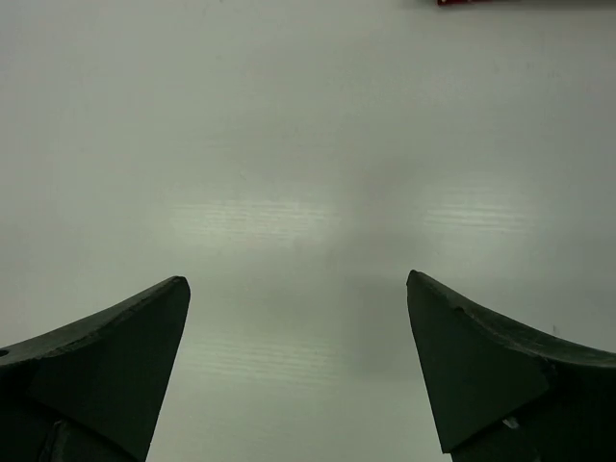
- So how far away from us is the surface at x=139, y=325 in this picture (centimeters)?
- approximately 10.6 centimeters
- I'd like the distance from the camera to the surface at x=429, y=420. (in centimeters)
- approximately 27.4 centimeters
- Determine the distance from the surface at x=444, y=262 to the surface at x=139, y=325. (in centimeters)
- approximately 22.3 centimeters
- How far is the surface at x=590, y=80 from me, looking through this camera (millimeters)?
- approximately 257 millimeters
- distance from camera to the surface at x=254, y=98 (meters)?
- approximately 0.317 meters
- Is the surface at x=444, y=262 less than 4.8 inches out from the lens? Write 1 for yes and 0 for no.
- 0
